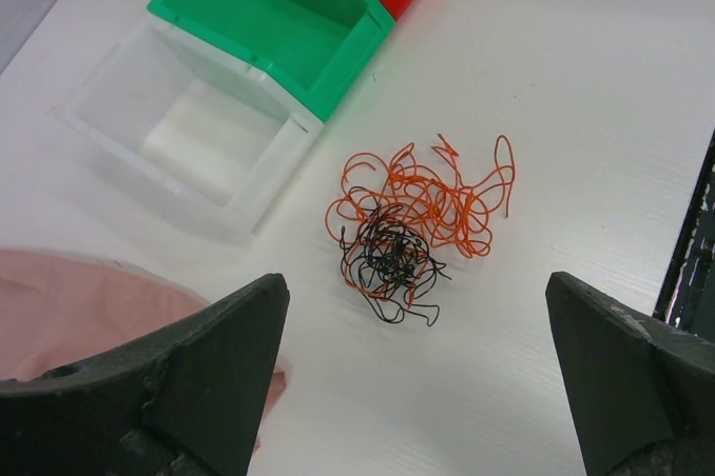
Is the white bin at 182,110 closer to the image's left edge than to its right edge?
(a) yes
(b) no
a
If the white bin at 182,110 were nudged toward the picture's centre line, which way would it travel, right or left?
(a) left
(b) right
b
